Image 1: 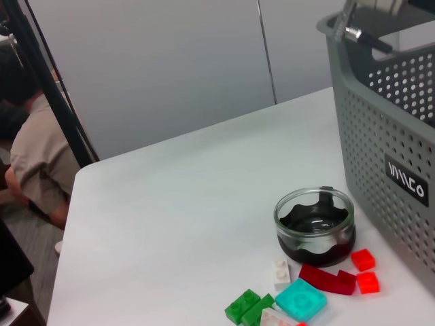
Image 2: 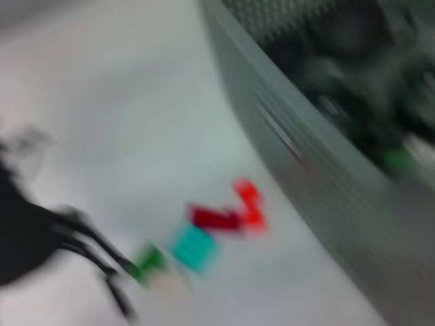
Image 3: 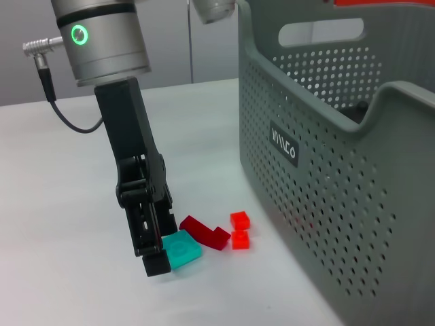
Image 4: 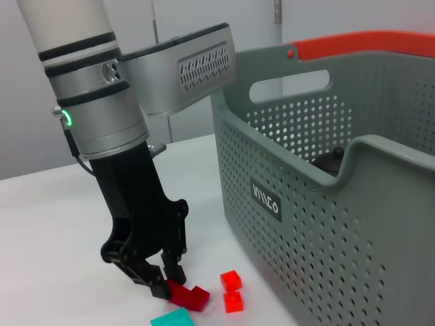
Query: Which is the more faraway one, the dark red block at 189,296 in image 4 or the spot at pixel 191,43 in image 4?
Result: the dark red block at 189,296 in image 4
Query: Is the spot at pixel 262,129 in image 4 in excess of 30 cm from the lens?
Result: Yes
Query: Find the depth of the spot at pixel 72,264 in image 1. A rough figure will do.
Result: Its depth is about 49 cm.
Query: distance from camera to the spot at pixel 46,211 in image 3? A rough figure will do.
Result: Roughly 44 cm.
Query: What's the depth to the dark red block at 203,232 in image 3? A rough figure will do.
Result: The camera is 39 cm from the dark red block at 203,232 in image 3.
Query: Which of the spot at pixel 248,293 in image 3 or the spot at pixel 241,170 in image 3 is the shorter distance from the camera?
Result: The spot at pixel 248,293 in image 3 is closer to the camera.
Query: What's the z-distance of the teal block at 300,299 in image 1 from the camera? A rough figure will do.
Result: I'd say 36 cm.
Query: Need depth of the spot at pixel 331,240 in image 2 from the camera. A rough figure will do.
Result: The camera is 31 cm from the spot at pixel 331,240 in image 2.
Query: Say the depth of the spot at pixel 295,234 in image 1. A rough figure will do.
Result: About 38 cm.
